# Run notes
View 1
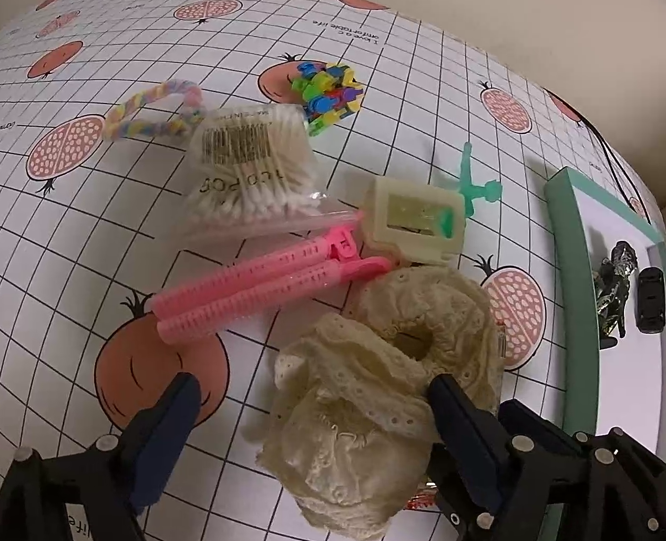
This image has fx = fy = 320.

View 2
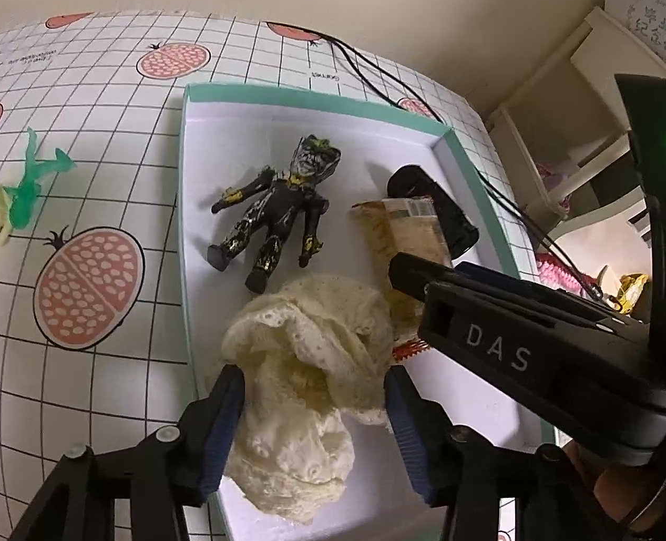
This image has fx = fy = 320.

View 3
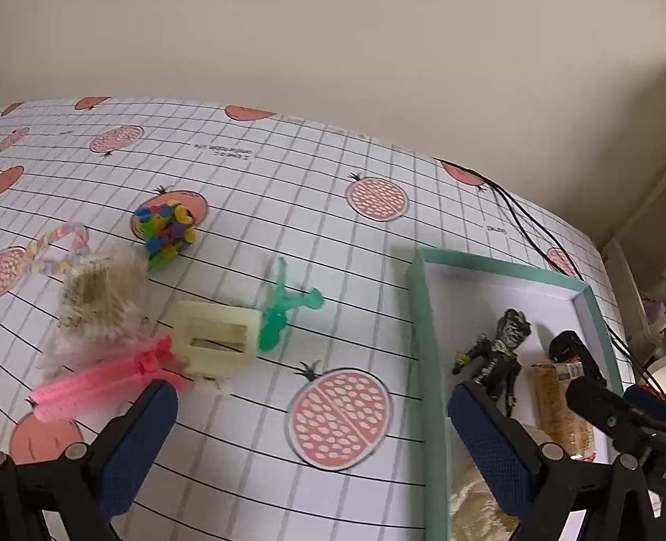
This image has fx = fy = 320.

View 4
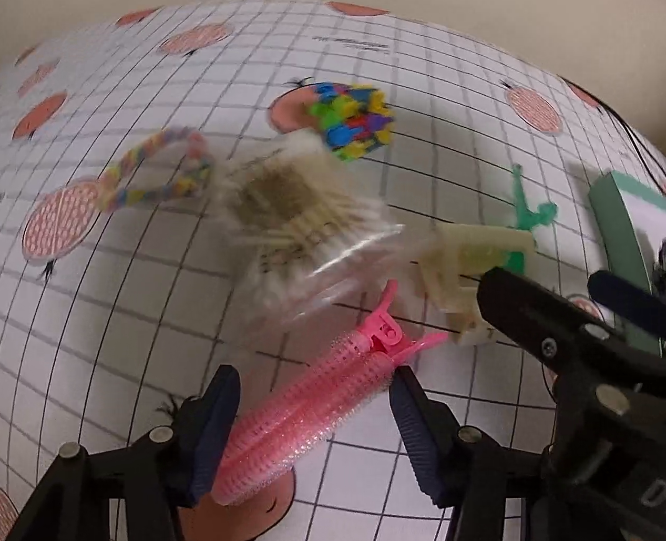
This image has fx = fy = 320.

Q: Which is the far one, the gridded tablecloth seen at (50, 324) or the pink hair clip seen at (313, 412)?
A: the gridded tablecloth
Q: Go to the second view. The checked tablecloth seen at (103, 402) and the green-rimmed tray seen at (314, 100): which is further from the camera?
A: the green-rimmed tray
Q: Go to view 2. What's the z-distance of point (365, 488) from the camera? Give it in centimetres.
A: approx. 14.7 cm
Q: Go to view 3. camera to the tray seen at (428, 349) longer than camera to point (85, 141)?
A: no
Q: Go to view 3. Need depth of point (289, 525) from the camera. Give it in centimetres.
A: approx. 13.9 cm
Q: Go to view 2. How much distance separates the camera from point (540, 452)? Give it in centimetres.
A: approx. 6.5 cm
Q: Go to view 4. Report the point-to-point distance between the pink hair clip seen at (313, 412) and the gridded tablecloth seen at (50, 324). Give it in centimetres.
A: approx. 15.1 cm
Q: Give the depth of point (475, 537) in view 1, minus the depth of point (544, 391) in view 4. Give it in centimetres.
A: -6.5 cm
